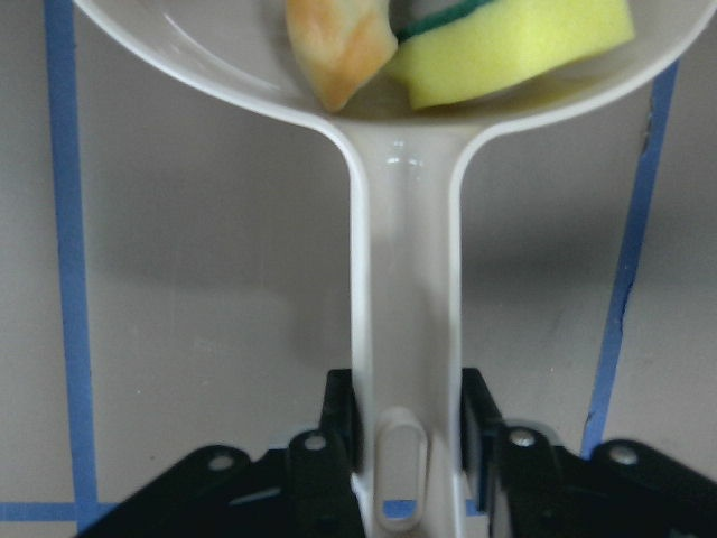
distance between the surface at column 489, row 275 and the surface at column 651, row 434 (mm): 124
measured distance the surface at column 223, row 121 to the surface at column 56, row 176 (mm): 67
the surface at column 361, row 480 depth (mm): 144
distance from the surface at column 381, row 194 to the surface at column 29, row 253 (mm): 148
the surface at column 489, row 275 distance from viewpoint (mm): 232
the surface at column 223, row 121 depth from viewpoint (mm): 203
